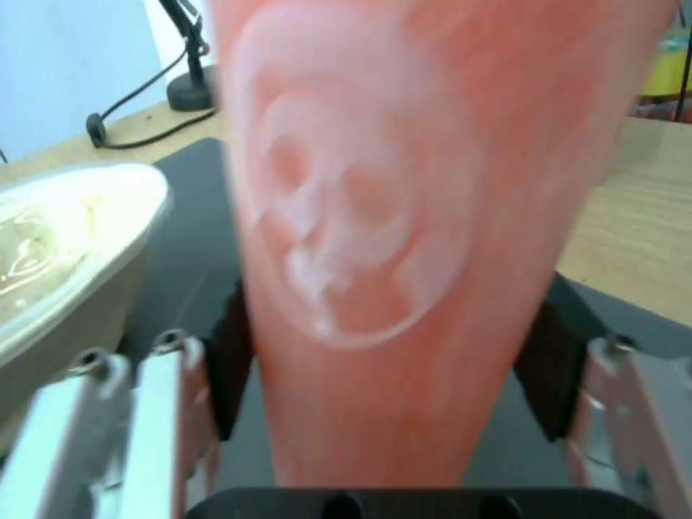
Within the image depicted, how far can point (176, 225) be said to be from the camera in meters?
0.334

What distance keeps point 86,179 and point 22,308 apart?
7.5 cm

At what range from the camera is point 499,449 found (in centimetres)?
17.1

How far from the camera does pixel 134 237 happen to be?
18.5 cm

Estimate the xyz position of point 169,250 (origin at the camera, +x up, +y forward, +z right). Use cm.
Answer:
(0.6, 30.9, -15.6)

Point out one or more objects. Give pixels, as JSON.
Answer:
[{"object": "cup", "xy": [375, 217]}]

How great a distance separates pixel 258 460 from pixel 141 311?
139 millimetres

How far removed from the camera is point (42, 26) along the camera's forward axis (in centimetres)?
77.9

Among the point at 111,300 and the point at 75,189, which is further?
the point at 75,189

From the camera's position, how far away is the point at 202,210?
35.2 centimetres

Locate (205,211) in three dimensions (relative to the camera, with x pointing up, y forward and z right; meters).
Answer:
(0.036, 0.349, -0.140)

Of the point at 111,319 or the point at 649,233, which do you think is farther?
the point at 649,233

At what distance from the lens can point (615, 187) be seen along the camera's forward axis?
0.306 m

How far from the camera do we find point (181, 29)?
58.2cm

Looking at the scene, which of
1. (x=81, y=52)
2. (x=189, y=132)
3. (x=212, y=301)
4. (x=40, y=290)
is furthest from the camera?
(x=81, y=52)

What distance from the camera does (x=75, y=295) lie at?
15.6 centimetres

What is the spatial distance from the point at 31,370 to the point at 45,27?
3.039 feet

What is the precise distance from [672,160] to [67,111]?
3.705 ft
